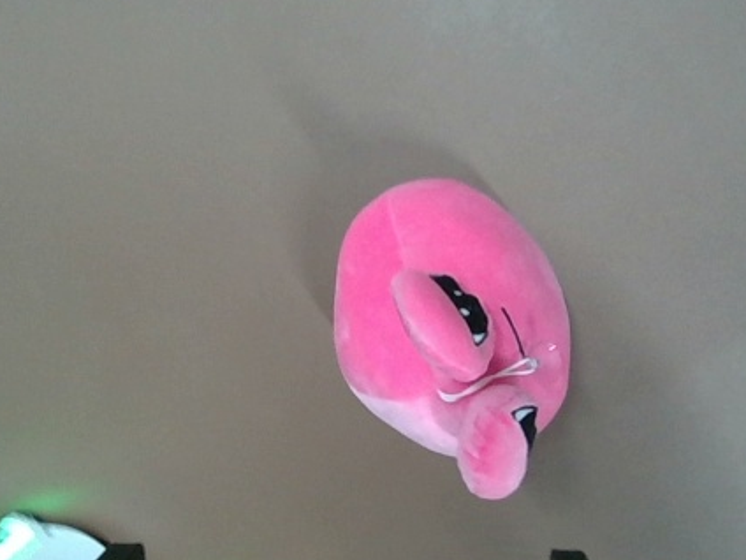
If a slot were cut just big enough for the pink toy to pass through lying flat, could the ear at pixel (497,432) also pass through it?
yes

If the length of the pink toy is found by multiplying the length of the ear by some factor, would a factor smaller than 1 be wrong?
yes

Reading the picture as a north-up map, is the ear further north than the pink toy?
no

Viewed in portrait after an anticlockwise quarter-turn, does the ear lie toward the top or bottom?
top

